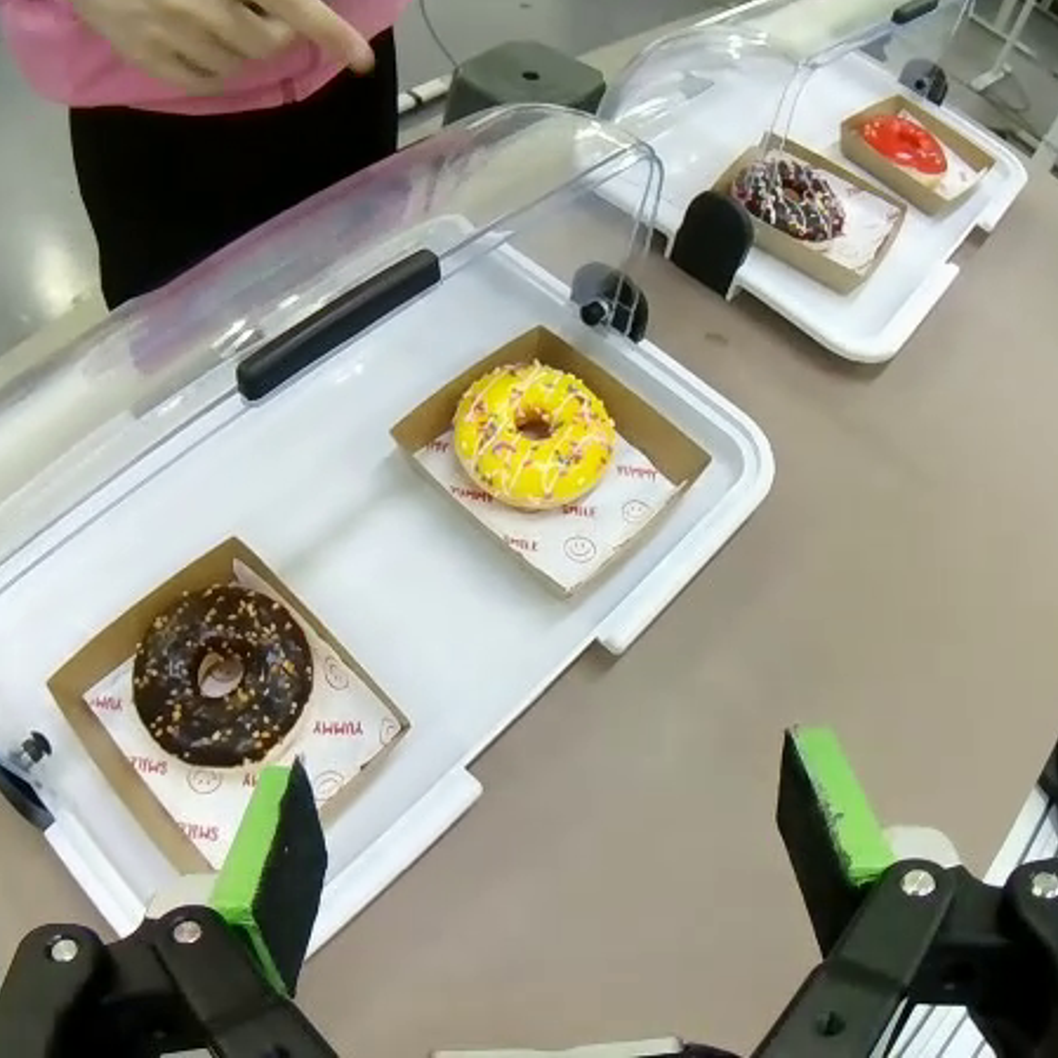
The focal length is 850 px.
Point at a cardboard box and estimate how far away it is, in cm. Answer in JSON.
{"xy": [658, 458], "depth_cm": 51.6}
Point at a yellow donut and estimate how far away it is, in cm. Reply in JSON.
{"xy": [533, 434], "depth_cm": 51.4}
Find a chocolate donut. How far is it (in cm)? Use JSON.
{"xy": [225, 635], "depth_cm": 39.9}
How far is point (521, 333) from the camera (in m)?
0.53
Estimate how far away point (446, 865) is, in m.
0.39
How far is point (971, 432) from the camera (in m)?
0.58
